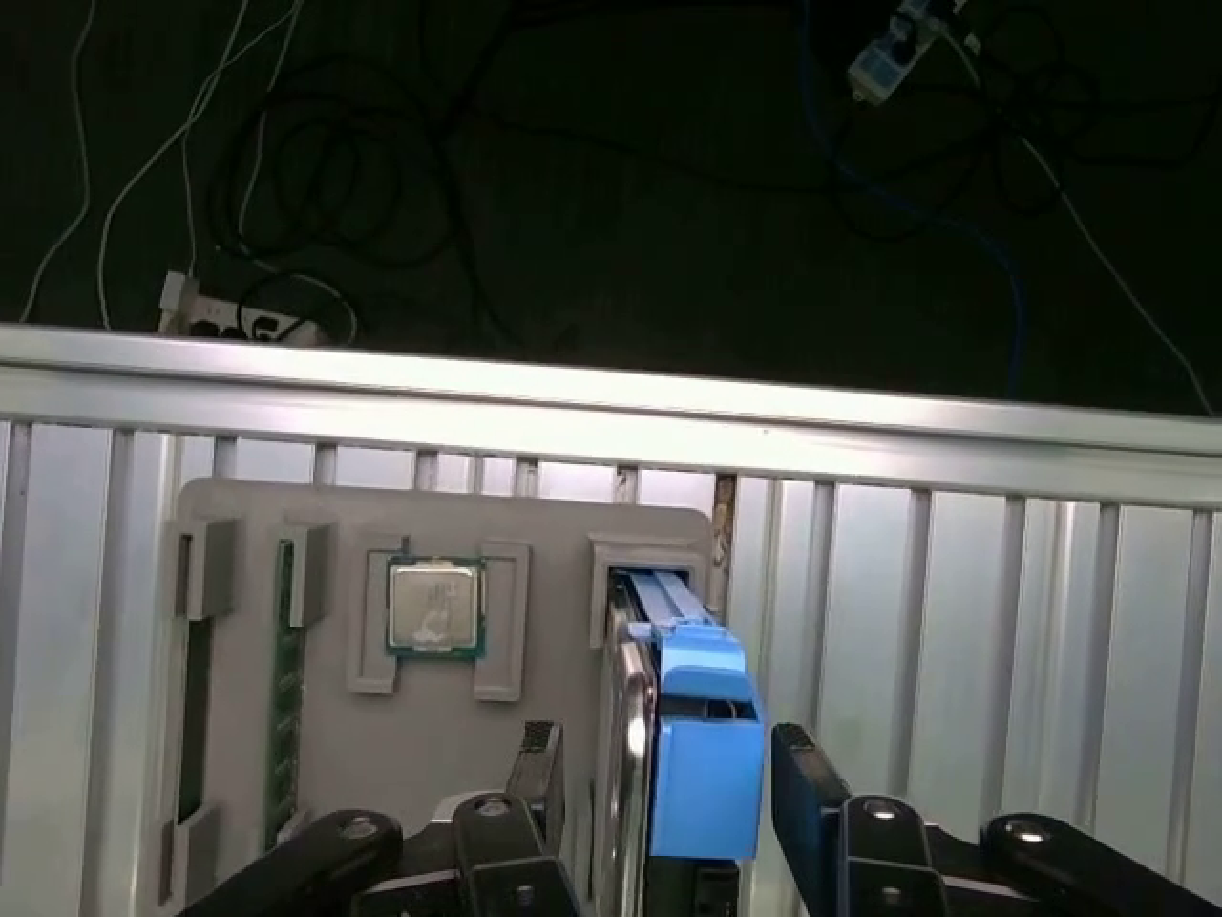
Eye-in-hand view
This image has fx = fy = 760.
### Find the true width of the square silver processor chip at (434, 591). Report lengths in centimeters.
3.3 cm

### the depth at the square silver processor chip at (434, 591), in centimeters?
27.8 cm

